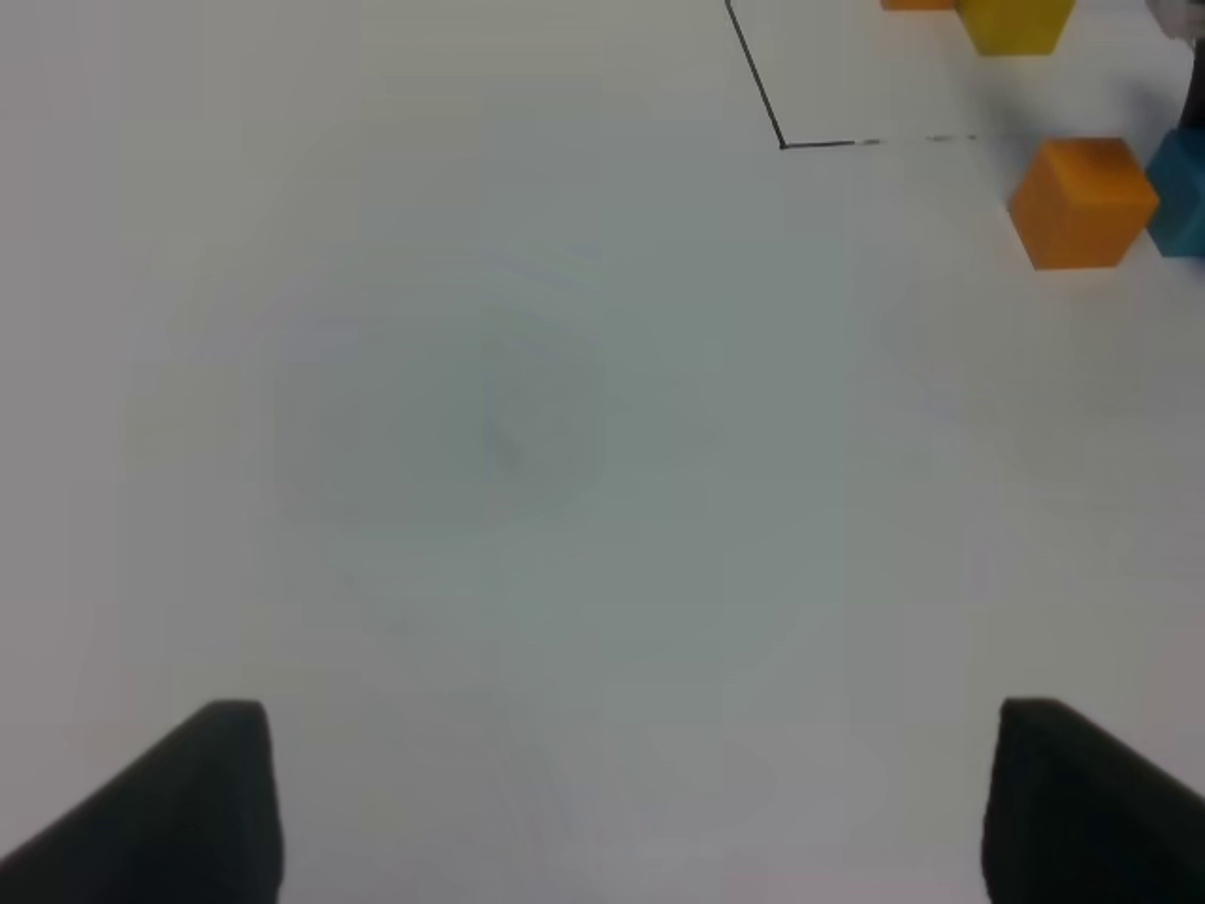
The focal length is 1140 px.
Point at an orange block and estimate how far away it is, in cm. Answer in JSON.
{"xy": [1085, 198], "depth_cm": 46.7}
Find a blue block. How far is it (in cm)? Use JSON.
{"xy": [1177, 168], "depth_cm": 48.6}
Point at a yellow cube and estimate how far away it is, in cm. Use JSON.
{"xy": [993, 29], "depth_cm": 58.0}
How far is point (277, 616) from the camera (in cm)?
36.5
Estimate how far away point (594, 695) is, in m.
0.357
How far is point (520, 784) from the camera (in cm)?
33.9
